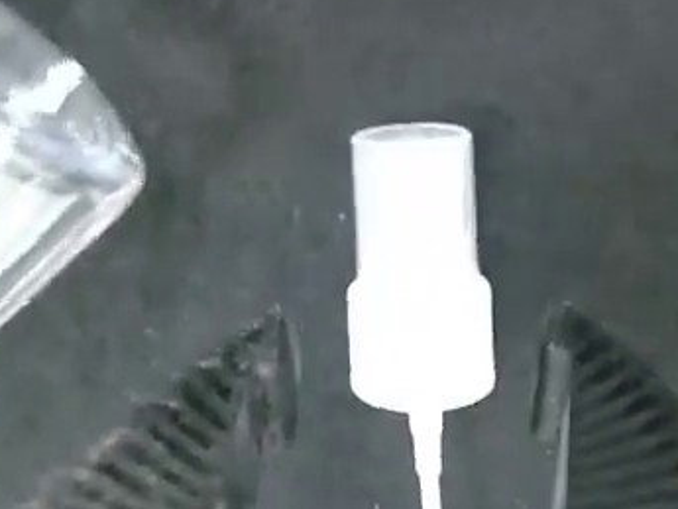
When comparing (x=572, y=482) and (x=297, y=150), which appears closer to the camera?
(x=572, y=482)

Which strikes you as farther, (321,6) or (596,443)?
(321,6)

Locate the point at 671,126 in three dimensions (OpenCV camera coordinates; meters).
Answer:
(0.055, -0.021, 0.143)

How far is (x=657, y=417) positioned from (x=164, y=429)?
59 millimetres

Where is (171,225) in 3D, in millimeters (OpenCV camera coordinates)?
(-28, -5, 150)

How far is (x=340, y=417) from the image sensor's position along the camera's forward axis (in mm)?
161

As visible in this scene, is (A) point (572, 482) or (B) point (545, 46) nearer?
(A) point (572, 482)

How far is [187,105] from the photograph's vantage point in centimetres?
14.4

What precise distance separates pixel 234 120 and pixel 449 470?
0.07 metres

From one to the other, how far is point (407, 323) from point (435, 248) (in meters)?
0.01

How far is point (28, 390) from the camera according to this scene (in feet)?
0.53

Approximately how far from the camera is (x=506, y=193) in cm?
14.7

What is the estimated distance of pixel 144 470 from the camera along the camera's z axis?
10.0cm

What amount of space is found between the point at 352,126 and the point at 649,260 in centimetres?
5.6

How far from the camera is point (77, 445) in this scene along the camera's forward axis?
163 mm

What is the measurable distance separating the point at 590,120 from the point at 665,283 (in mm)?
32

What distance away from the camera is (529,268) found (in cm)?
15.1

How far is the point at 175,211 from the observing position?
0.15m

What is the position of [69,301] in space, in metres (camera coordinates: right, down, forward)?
(-0.046, 0.008, 0.155)

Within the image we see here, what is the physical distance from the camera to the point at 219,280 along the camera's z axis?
0.501 ft

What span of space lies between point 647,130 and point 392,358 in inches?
2.29
